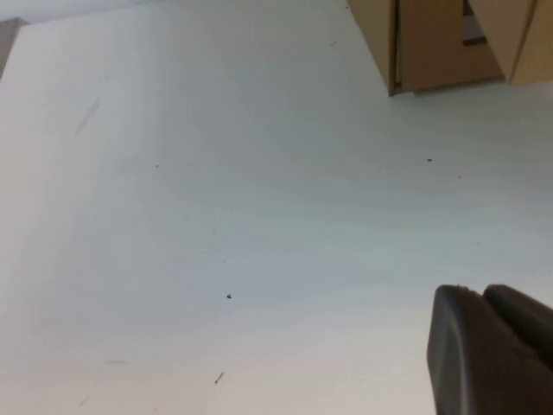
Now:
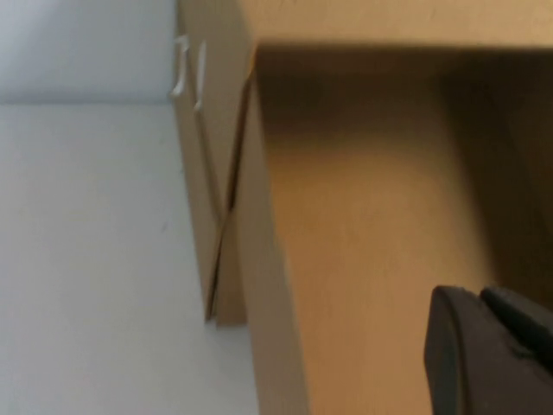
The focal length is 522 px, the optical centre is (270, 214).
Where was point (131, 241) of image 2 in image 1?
[302, 49]
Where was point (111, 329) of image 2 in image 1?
[289, 106]
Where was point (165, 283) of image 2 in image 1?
[342, 71]
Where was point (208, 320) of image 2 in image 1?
[393, 94]
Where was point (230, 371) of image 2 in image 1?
[427, 123]
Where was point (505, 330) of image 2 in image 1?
on the gripper
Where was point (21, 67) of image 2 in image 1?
out of view
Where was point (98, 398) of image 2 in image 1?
[281, 152]
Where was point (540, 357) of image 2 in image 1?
on the gripper
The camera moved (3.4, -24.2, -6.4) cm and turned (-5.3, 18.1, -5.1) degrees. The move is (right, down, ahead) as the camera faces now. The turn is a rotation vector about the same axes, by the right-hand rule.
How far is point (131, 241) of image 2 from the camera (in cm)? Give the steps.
In image 1: (302, 49)
Lens distortion: small
With the camera's turn undone = (302, 49) rotated by (5.3, -18.1, 5.1) degrees = (150, -15)
Parallax in y = -15 - 241 = -256 px
Pixels from centre = -15 - 214 = -229 px
Depth = (focal length * move down - pixels from centre * move ahead) / parallax = (522 * (-24.2) - (-229) * (-6.4)) / (-256) = (-12632.4 - 1465.6) / (-256) = -14098 / (-256) = 55.1 cm
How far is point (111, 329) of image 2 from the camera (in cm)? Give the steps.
In image 1: (289, 106)
Lens distortion: small
With the camera's turn undone = (289, 106) rotated by (5.3, -18.1, 5.1) degrees = (131, 44)
Parallax in y = 44 - 329 = -285 px
Pixels from centre = 44 - 214 = -170 px
Depth = (focal length * move down - pixels from centre * move ahead) / parallax = (522 * (-24.2) - (-170) * (-6.4)) / (-285) = (-12632.4 - 1088) / (-285) = -13720.4 / (-285) = 48.1 cm
